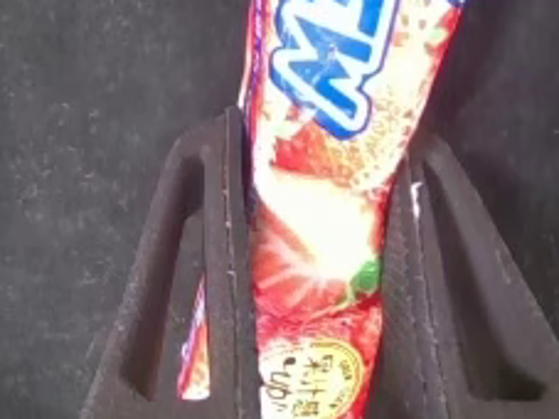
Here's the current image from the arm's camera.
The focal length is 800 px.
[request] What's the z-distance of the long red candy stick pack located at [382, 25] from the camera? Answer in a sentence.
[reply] It's about 9.7 cm away.
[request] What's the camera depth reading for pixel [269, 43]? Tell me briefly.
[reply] About 10.1 cm.
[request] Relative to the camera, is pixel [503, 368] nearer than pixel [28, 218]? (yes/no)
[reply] Yes
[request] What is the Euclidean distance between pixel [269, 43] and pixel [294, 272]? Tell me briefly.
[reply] About 3.3 cm apart.
